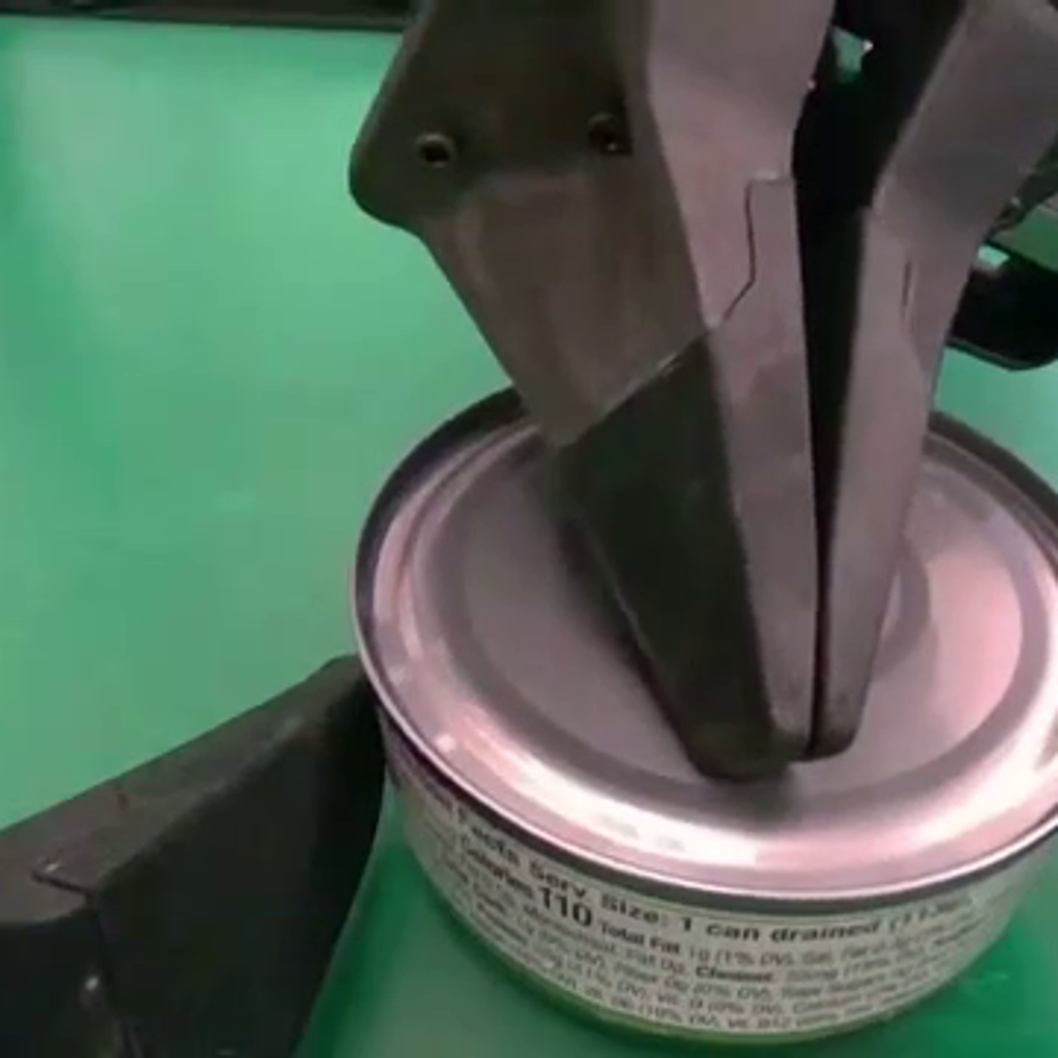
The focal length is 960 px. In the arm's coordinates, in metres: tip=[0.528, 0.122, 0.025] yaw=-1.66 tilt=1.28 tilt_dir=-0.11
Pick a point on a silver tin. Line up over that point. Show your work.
Silver tin: pixel (712, 821)
Where the gripper would land: (741, 695)
Offset right in the picture ≈ -0.006 m
Offset up in the picture ≈ -0.025 m
Picture right, in the arm's axes = (cos(yaw), sin(yaw)) = (cos(-1.66), sin(-1.66)) = (-0.089, -0.996)
Picture up, in the arm's axes = (-sin(yaw), cos(yaw)) = (0.996, -0.089)
Move = offset right × picture right + offset up × picture up = -0.006 × (-0.089, -0.996) + (-0.025) × (0.996, -0.089) = (-0.024, 0.008) m
Goal = tip + move = (0.528, 0.122) + (-0.024, 0.008) = (0.504, 0.130) m
Length of the move = √((-0.024)² + 0.008²) = 0.025 m
Lined up to begin with (within 0.02 m)? 0.025 ≥ 0.02, so no
